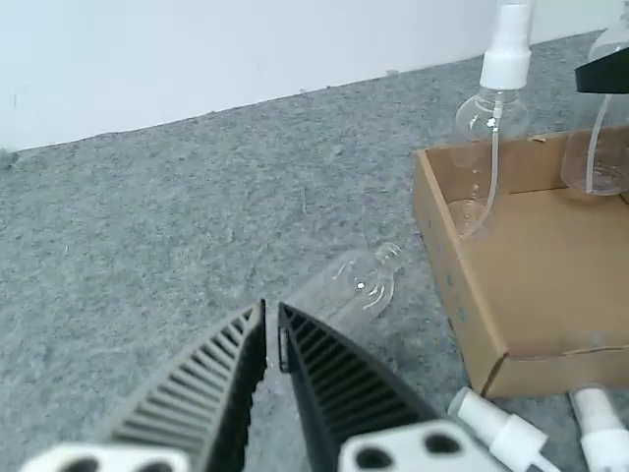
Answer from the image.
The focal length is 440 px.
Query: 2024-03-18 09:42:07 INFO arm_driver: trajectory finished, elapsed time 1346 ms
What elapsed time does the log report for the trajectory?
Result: The log reports an elapsed time of 1346 ms.
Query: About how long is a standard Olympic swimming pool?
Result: 50 metres
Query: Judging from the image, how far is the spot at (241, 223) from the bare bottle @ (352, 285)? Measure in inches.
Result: 3.6
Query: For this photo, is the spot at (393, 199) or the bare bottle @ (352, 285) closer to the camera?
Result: bare bottle @ (352, 285)
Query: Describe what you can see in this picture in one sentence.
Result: A gripper points toward a clear bottle lying on a grey felt-like surface, next to an open cardboard box with clear spray bottles in it and white spray tops lying nearby.
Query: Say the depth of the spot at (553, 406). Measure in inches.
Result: 8.3
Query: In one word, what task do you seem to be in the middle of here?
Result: Packing
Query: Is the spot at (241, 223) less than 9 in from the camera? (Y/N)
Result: N
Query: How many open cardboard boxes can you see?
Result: Just one
